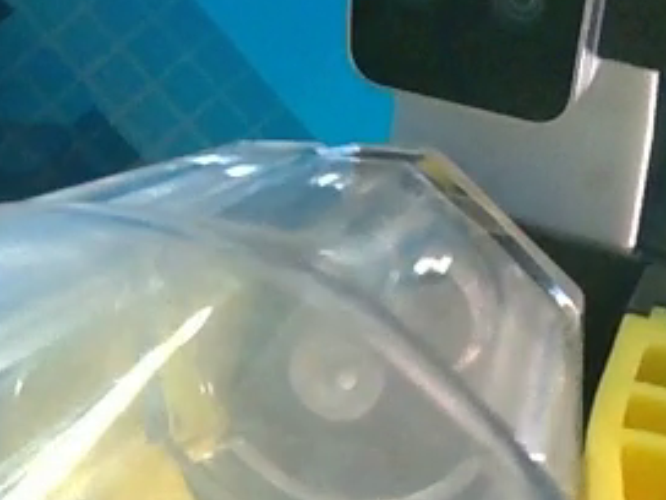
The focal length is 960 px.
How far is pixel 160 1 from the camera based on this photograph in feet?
2.478

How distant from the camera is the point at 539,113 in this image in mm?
164

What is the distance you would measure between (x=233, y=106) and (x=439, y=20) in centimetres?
61.2

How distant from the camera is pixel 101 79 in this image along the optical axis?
0.767m

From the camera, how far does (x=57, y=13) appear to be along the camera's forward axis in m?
0.761

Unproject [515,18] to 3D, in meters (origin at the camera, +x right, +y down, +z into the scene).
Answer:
(0.031, -0.039, 0.157)

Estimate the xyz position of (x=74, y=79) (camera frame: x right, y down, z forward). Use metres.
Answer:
(-0.193, -0.130, 0.768)

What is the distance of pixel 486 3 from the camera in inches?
6.22

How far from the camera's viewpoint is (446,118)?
0.624 feet

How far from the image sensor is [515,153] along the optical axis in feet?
0.616

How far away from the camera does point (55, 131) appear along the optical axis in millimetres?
775

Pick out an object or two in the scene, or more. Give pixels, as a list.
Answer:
- cup (277, 403)

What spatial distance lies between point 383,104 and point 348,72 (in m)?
0.036
